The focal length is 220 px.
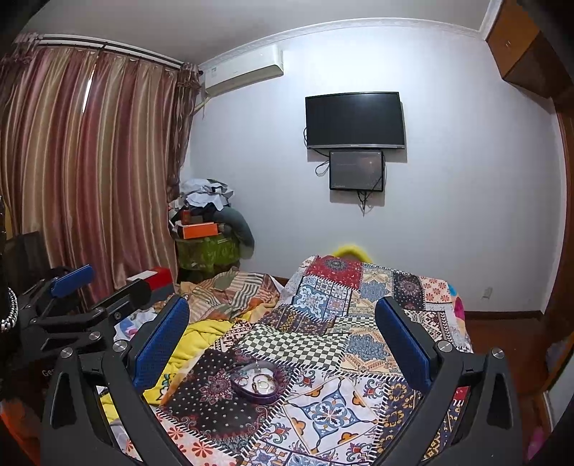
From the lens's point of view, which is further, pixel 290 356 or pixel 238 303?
pixel 238 303

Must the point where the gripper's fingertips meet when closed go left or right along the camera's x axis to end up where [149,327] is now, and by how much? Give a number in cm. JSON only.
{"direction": "left", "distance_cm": 6.2}

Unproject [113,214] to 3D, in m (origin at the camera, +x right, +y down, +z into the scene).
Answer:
(-1.341, -0.178, 1.417)

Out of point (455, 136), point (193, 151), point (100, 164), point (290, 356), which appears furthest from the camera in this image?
point (193, 151)

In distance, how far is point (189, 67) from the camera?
5.677 feet

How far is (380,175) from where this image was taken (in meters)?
1.366

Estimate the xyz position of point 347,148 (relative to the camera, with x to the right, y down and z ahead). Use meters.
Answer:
(0.484, -0.641, 1.459)

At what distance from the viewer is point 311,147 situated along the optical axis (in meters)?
1.564

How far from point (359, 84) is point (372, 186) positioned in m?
0.827

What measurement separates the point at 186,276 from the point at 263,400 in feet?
5.803

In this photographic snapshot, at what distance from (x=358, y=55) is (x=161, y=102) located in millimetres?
1864

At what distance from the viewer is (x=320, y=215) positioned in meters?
1.699

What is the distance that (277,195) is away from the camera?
1.822m

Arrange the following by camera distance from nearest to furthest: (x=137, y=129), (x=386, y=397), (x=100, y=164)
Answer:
(x=386, y=397), (x=100, y=164), (x=137, y=129)

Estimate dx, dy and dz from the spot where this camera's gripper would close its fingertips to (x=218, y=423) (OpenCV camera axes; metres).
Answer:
(-0.111, 0.295, 0.149)

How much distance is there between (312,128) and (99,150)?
5.601 ft

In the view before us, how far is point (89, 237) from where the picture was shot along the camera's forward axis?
1.216 meters

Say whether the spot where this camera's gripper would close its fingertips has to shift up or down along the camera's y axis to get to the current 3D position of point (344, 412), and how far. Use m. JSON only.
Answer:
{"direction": "down", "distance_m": 0.298}

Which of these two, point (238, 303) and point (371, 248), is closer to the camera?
point (238, 303)

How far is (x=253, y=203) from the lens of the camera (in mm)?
1934

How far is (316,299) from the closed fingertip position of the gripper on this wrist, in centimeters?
71.5

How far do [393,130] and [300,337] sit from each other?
143.5 centimetres

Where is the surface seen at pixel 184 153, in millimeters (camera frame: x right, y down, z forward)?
(-1015, -882, 2082)

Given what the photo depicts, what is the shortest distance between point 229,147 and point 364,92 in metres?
1.298

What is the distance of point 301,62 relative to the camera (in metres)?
1.465

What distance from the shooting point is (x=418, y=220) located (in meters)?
1.363

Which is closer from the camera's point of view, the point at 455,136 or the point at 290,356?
the point at 290,356
